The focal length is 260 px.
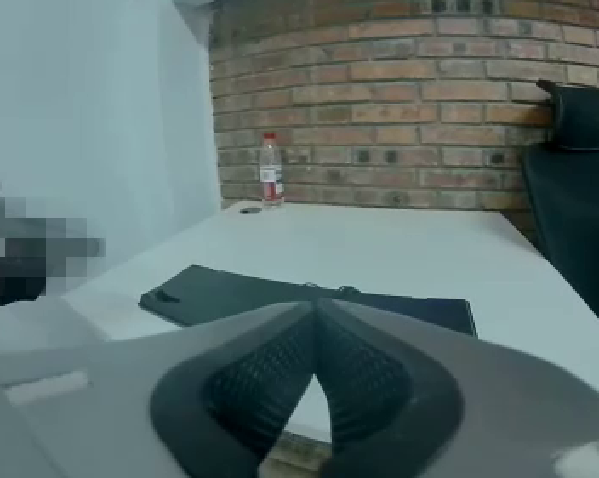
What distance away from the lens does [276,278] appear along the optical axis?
1.436 feet

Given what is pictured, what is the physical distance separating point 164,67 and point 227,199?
478 mm

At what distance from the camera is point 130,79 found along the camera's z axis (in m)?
0.604

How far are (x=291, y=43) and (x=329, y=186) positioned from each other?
44.0 cm

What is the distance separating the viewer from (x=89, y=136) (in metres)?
0.571

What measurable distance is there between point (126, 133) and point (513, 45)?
1.115m

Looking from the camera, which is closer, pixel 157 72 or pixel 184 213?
pixel 157 72

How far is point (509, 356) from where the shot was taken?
0.202 ft

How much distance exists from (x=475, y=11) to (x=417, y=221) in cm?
57.6

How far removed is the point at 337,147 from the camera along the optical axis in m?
0.683

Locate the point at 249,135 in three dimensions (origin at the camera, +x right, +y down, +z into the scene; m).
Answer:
(-0.164, -0.324, 0.766)

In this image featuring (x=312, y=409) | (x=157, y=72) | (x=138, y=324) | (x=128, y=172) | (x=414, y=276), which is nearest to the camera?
(x=312, y=409)

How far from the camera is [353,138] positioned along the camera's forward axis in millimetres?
658

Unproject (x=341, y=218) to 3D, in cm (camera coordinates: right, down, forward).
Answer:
(10.8, -5.1, 66.2)

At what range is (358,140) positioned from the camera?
2.148 feet

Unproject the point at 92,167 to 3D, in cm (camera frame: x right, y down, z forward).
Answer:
(-58.6, -17.0, 60.5)

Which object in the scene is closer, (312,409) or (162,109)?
(312,409)

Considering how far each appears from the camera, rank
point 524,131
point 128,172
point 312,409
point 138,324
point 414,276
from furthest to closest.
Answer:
point 128,172, point 524,131, point 414,276, point 138,324, point 312,409

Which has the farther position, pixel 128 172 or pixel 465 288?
pixel 128 172

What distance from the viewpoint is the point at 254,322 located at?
0.097 meters

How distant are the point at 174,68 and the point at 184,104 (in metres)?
0.113

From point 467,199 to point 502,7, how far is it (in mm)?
532

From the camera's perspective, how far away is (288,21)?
0.574 metres
